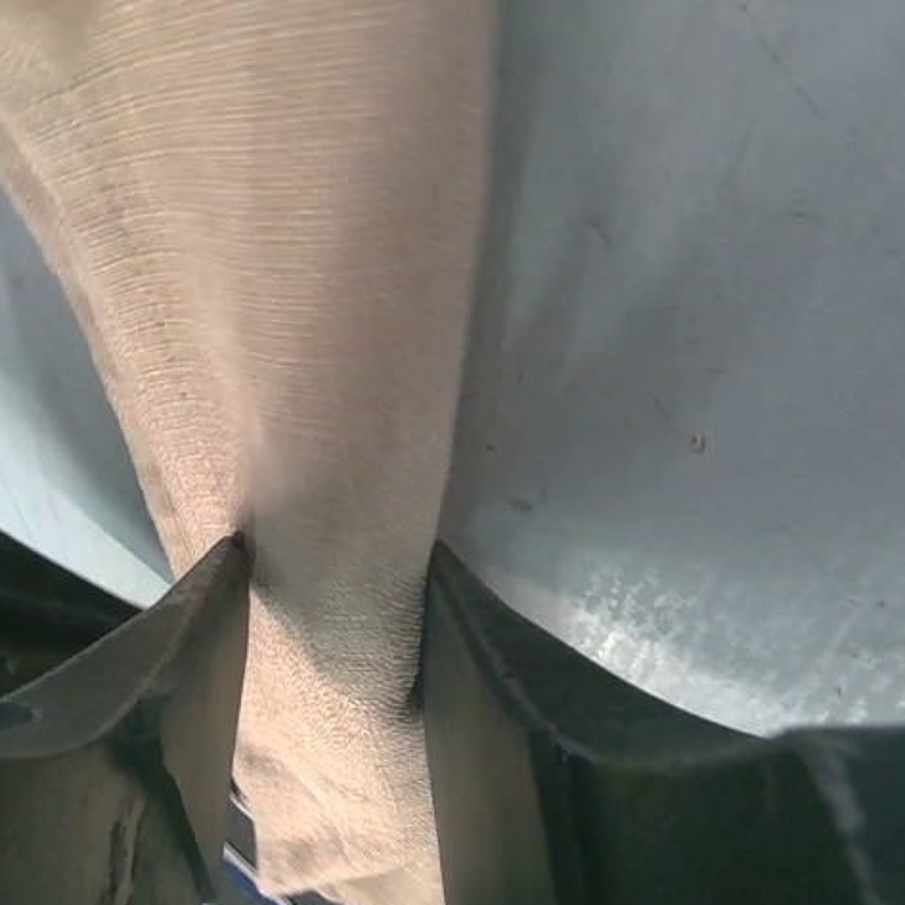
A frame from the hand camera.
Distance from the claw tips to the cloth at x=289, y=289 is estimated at 5cm.
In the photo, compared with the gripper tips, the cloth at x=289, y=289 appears higher.
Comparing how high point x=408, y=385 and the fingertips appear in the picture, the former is higher.
